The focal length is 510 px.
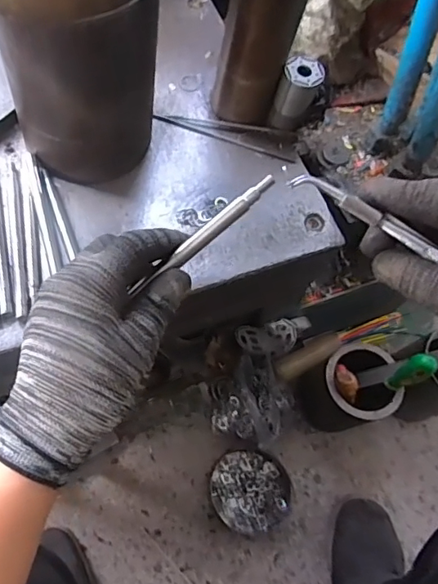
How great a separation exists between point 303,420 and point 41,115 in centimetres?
65.4

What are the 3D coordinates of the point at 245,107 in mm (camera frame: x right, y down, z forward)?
(24, -188, 525)

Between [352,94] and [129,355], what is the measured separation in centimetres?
57.5

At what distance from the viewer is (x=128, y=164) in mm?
496

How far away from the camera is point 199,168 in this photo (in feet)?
1.699

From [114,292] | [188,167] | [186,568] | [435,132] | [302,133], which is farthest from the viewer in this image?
[186,568]

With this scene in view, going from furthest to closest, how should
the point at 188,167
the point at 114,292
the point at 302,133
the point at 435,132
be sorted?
the point at 302,133, the point at 435,132, the point at 188,167, the point at 114,292

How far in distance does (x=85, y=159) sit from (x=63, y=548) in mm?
573

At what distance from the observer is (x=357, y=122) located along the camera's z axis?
693 mm

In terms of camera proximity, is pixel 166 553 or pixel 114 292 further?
pixel 166 553

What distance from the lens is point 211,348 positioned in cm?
74.7

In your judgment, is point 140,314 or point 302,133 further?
point 302,133

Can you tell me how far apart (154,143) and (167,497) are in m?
0.551

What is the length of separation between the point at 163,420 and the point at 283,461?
0.677 feet

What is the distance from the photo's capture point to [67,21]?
1.059 ft

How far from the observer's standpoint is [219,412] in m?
0.831

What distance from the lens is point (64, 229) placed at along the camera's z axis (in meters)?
0.457

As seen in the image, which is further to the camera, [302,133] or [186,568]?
[186,568]

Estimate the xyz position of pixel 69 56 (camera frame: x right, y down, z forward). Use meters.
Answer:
(-0.108, -0.167, 0.347)

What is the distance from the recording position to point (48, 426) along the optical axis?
10.55 inches

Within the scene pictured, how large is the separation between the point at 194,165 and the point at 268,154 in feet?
0.257

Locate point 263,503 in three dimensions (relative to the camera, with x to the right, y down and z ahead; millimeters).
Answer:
(64, 332, 808)

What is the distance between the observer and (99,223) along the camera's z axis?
472 millimetres
